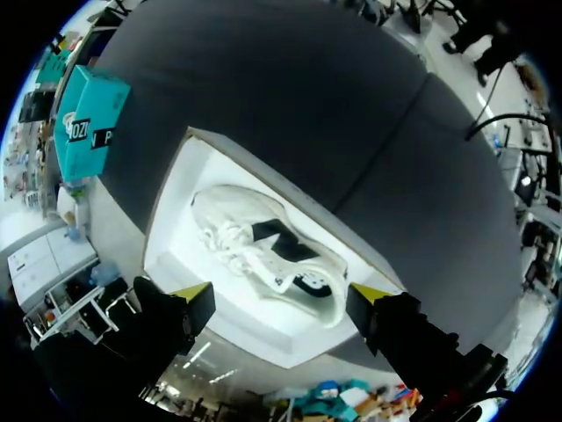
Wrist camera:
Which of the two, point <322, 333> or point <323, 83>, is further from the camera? point <322, 333>
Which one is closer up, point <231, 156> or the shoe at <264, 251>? point <231, 156>
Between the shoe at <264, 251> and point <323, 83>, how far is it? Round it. 28 cm
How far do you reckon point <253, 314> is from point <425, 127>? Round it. 52 cm
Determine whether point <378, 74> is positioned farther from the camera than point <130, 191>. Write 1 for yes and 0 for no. 0
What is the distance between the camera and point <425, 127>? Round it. 23 cm
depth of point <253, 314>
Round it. 38 cm
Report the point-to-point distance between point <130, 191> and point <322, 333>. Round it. 56 cm
